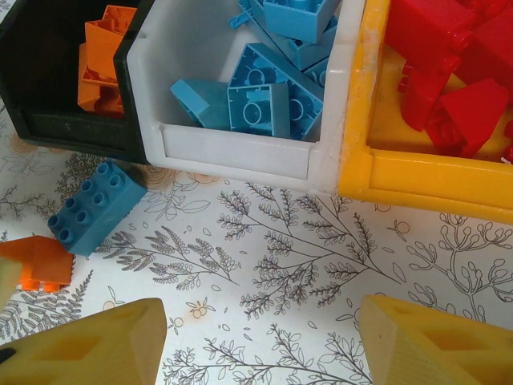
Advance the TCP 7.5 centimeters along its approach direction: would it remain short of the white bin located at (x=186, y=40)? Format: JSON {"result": true}
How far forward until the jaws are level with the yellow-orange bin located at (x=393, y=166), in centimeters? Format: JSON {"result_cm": 7.3}
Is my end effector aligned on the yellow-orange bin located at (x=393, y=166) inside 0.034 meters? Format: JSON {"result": false}
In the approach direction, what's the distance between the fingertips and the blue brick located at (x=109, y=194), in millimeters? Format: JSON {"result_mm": 124}
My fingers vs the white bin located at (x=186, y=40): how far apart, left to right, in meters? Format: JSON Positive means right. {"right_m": -0.047}
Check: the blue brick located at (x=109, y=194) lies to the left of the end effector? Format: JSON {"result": true}
